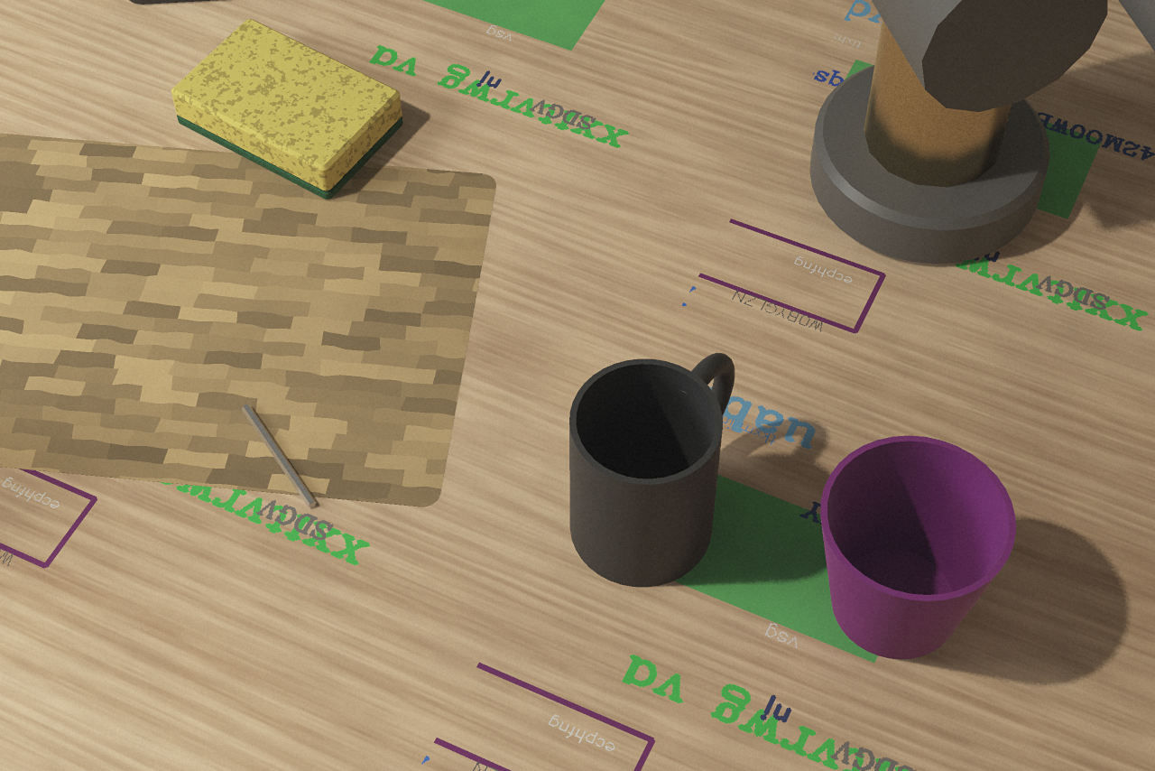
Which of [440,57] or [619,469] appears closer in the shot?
[619,469]

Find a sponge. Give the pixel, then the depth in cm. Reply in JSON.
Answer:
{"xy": [288, 107], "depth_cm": 107.3}

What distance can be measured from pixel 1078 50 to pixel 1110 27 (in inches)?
8.56

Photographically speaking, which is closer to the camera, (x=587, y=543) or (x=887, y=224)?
(x=587, y=543)

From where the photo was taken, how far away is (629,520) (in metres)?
0.880

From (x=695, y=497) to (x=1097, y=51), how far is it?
1.418 ft

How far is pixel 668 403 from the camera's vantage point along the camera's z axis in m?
0.914

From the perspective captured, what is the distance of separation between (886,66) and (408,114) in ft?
0.909

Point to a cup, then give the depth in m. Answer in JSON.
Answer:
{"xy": [911, 542], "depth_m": 0.929}

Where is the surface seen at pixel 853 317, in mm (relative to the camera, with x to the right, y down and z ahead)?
(143, -35, 1021)

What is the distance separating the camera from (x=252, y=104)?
1074mm

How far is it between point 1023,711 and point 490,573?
0.254 m

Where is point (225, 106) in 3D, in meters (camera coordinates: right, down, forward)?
(-0.192, -0.152, 1.073)

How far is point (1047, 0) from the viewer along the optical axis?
0.910 meters

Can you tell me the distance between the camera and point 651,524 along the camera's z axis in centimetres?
88.2

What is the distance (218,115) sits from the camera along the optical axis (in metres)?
1.071

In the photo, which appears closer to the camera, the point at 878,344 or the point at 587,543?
the point at 587,543

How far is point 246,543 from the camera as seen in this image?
941 millimetres

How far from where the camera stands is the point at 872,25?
3.766ft
